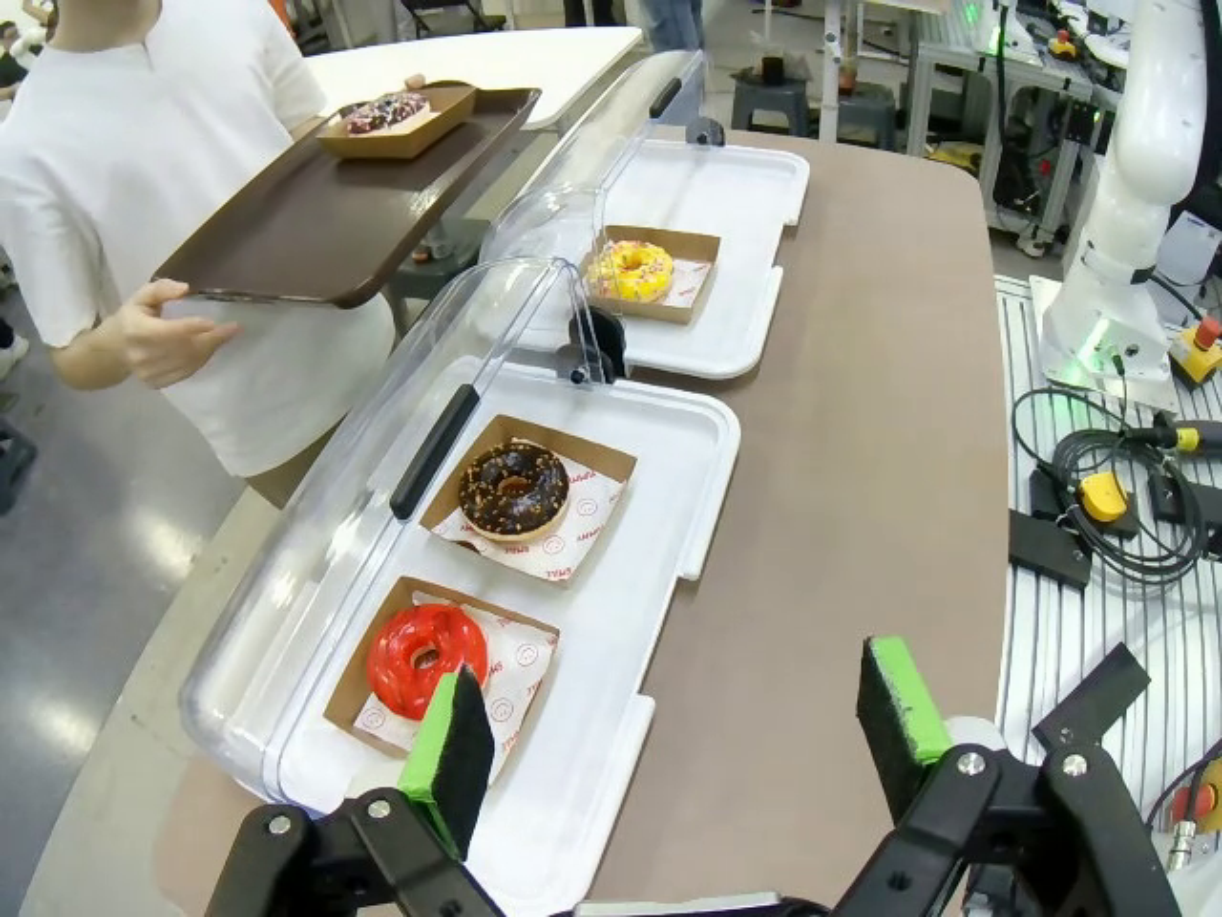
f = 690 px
(1) Would the robot find the chocolate sprinkled donut located at (516,488) too wide for its fingers, which open to 0.04 meters? True or false?
Solution: True.
(2) In the image, to move the red-glazed donut located at (426,640) to the white serving tray located at (558,793), is the direction down or up?
Solution: Down.
(3) If you use the brown cardboard box located at (350,696) as a reference, is the white serving tray located at (558,793) on the left or the right in the photo?
Solution: Right.
